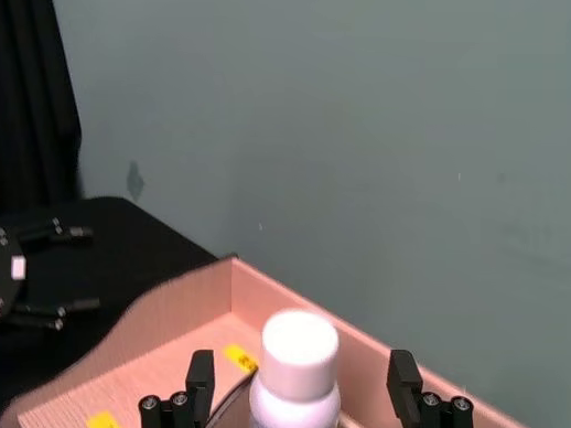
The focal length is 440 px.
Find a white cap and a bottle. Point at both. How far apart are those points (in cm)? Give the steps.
White cap: at (300, 341), depth: about 19.0 cm
Bottle: at (295, 397), depth: about 18.8 cm
Offset in the image plane: about 2.4 cm
Depth offset = 19.0 - 18.8 = 0.2 cm
Straight-line distance = sqrt(offset in the image plane^2 + depth offset^2) = sqrt(2.4^2 + 0.2^2) = 2.4 cm
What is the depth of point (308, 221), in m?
0.498
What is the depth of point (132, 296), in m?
0.544
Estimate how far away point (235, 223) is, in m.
0.602
